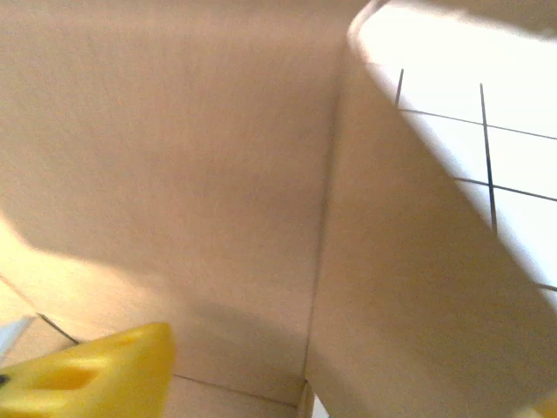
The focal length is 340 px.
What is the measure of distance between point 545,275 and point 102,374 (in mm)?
306

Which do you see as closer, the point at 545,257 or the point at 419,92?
the point at 545,257

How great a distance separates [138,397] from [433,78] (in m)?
0.490

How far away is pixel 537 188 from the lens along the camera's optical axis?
1.048ft

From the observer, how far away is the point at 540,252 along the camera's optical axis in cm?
27.3

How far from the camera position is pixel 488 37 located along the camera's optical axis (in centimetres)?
40.5

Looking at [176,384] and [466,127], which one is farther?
[466,127]

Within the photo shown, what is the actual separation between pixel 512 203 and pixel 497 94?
0.624 feet

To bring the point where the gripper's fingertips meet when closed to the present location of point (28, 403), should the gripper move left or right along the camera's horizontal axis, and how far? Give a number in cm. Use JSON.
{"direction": "left", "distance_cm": 4.4}

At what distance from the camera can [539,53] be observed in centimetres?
40.0

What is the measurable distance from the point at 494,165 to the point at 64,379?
1.257 feet

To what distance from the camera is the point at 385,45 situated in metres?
0.447

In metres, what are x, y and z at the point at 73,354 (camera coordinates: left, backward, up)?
(0.044, -0.072, -0.030)

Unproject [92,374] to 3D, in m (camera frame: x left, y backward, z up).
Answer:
(0.038, -0.071, -0.034)

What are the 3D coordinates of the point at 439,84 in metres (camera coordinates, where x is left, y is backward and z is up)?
(-0.205, -0.436, 0.164)

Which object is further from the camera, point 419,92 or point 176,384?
point 419,92

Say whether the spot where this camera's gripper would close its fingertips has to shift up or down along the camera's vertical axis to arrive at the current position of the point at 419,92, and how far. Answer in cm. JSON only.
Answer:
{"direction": "up", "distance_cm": 18.3}

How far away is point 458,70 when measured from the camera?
17.36 inches

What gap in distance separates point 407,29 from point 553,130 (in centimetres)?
20.4

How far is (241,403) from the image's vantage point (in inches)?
7.77

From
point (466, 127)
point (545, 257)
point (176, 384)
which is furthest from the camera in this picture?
point (466, 127)

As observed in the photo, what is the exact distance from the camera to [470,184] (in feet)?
1.057

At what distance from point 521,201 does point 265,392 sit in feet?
0.918

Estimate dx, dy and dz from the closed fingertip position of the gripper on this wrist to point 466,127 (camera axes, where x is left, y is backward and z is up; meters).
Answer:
(-0.206, -0.286, 0.129)

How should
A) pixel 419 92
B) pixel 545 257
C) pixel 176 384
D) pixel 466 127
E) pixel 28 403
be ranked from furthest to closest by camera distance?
pixel 419 92, pixel 466 127, pixel 545 257, pixel 176 384, pixel 28 403

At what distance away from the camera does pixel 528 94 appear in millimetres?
423

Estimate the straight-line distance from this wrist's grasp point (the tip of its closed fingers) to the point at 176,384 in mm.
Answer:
141
